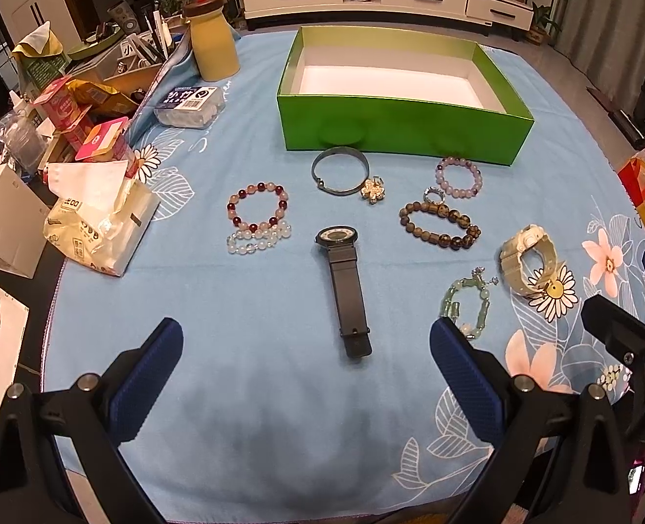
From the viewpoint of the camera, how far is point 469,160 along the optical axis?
0.303 meters

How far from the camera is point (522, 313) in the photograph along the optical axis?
22.4 cm

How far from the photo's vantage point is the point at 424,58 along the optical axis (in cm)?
36.5

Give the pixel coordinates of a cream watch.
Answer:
[527,260]

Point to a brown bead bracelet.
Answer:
(442, 241)

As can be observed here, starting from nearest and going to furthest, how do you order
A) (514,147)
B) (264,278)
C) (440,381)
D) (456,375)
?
(456,375) → (440,381) → (264,278) → (514,147)

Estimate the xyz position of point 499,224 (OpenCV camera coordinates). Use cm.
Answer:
(17.9, -3.3, 26.5)

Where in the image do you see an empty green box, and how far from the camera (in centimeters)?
(403, 133), 28.0 centimeters

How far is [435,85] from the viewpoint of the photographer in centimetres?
37.1

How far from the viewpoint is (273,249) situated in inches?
10.21

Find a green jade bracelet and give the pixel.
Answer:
(448, 304)

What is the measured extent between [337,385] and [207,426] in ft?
0.343

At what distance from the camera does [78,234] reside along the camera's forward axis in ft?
0.759

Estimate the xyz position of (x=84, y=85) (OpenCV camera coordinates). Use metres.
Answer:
(-0.327, -0.235, 0.261)

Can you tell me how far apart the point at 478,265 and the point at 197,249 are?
25.7 cm

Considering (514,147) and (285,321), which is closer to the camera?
(285,321)

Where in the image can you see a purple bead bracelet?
(440, 175)

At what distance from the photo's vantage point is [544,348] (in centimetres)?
20.9

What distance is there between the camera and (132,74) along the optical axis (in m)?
0.339

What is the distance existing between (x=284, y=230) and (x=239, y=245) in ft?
0.139

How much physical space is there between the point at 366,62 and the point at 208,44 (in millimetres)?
246

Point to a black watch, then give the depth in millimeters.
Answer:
[344,285], 218 millimeters

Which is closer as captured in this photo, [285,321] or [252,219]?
[285,321]
